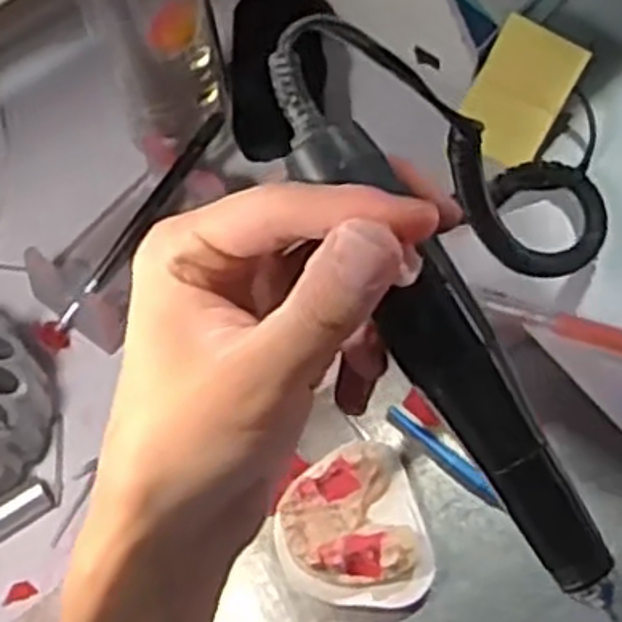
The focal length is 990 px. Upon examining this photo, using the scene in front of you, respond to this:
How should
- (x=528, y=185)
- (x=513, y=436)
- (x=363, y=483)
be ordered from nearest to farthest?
(x=513, y=436) → (x=363, y=483) → (x=528, y=185)

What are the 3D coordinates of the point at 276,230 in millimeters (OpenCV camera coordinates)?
(-9, -21, 259)

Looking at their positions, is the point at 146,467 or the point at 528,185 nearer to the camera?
the point at 146,467

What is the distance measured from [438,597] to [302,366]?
240 mm

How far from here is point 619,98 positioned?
574 mm

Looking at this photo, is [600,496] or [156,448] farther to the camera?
[600,496]

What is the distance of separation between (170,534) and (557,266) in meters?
0.28

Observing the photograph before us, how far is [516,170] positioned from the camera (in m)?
0.55

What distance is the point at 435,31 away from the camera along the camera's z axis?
54.5cm

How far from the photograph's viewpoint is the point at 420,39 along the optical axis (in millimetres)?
560

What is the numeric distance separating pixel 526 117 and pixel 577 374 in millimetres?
153

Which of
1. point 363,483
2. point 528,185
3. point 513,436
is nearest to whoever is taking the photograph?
point 513,436

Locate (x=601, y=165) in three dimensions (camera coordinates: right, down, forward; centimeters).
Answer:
(16.4, -8.2, 54.9)

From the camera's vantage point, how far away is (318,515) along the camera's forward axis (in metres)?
0.45

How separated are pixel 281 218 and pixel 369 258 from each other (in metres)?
0.04

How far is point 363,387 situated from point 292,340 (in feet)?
0.14

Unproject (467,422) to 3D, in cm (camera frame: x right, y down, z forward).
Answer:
(4.2, 3.0, 26.4)

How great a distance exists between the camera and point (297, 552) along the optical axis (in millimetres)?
443

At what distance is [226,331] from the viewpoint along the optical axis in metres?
0.27

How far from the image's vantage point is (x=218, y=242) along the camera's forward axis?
26.9cm

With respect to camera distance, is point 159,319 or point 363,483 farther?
point 363,483

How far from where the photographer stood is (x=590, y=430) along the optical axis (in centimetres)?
49.0
